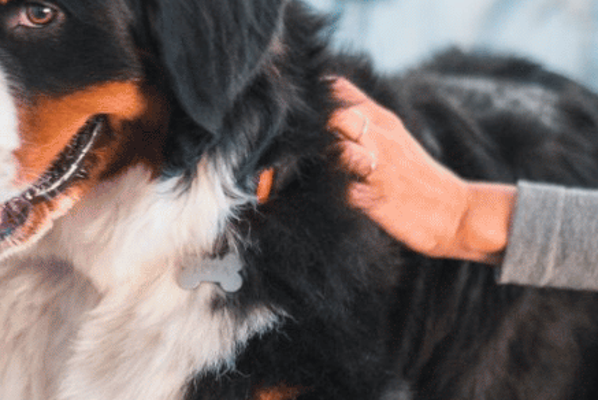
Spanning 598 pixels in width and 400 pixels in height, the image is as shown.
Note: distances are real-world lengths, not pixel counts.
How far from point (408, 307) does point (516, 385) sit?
23 cm

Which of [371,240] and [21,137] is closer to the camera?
[21,137]

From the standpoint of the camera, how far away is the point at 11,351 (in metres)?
1.28

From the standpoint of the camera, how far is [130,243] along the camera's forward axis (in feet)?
4.11

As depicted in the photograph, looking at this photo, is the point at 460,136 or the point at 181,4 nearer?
the point at 181,4

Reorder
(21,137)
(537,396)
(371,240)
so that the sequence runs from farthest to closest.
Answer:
(537,396)
(371,240)
(21,137)

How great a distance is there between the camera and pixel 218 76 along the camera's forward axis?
119 cm

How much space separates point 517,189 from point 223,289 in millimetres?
332

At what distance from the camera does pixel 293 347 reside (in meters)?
1.24

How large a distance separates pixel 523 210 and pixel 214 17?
1.27 ft

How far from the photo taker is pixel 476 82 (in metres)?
1.86

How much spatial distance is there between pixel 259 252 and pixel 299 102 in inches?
5.7

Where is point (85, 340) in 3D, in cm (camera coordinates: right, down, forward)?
(-19, 12, 126)

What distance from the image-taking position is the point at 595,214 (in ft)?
4.64

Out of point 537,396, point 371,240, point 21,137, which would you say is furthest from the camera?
point 537,396

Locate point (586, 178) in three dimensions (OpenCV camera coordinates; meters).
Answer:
(0.33, -0.02, 1.71)

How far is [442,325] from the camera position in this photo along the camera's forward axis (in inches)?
60.0

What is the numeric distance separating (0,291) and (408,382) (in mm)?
407

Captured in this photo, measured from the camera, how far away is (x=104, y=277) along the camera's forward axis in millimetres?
1270

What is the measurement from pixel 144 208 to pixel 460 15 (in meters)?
2.04

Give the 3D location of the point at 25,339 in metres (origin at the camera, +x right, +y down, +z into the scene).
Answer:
(-0.25, 0.13, 1.29)

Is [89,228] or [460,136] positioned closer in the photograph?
[89,228]

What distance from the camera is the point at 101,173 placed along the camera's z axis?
1.25m
